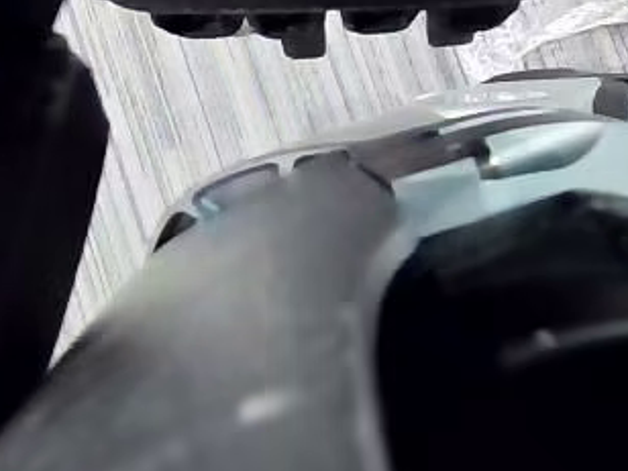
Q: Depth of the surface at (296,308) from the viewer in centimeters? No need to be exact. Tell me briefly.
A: The surface at (296,308) lies at roughly 7cm from the camera.
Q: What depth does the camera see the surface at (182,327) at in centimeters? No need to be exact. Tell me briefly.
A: The z-distance from the camera to the surface at (182,327) is 7cm.
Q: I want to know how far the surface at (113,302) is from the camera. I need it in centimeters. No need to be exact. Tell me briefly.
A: The distance between the lens and the surface at (113,302) is 8cm.
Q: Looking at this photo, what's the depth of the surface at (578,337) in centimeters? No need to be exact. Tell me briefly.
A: From the viewpoint of this photo, the surface at (578,337) is 9cm away.
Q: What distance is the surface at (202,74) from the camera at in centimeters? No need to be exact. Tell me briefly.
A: From where the picture was taken, the surface at (202,74) is about 67cm away.
